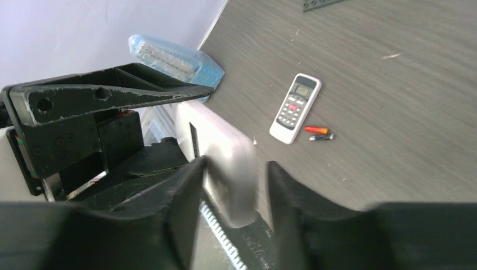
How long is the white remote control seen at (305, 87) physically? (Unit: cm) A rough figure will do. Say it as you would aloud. Thirteen centimetres.
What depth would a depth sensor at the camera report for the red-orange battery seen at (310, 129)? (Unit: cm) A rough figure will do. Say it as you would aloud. Forty-five centimetres.
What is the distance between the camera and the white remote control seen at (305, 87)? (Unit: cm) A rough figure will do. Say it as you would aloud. Forty-six centimetres.
